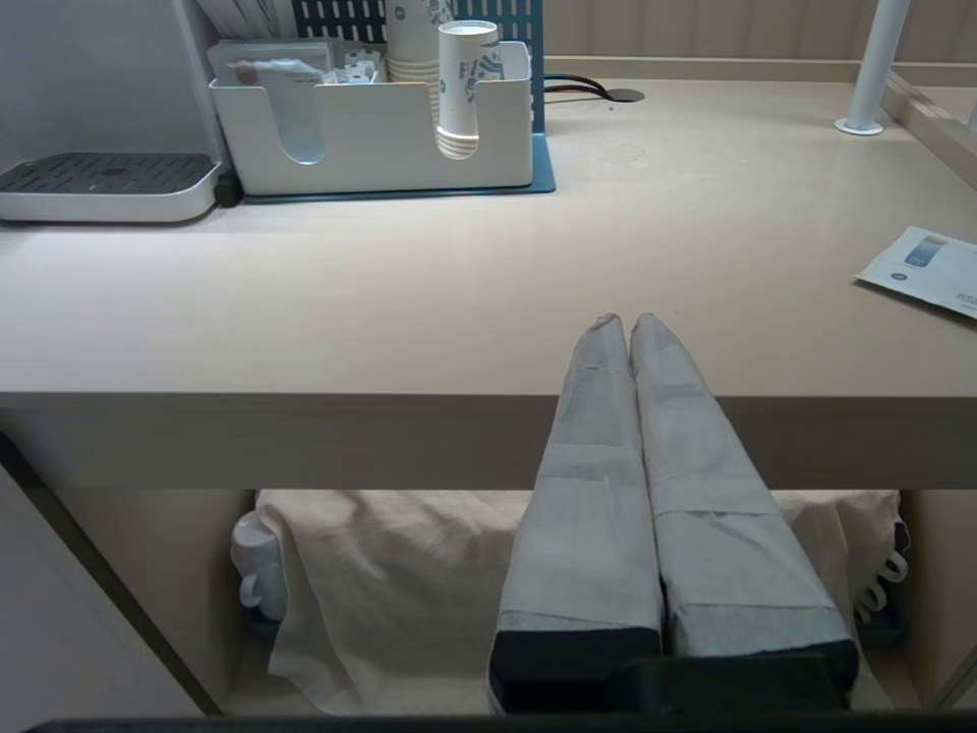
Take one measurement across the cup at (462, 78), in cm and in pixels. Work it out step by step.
Actual size: about 5.5 cm
Opposite edges: (438, 79), (500, 78)
Size in the image = sqrt((500 - 438)^2 + (79 - 78)^2) = 62 px
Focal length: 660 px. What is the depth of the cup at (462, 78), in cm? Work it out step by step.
Depth = focal length * actual size / size in the image = 660 * 5.5 / 62 = 58.5 cm
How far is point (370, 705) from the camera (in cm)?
75.4
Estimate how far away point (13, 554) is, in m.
0.523
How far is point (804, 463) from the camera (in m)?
0.464
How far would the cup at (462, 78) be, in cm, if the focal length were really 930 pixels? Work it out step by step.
Depth = focal length * actual size / size in the image = 930 * 5.5 / 62 = 82.5 cm
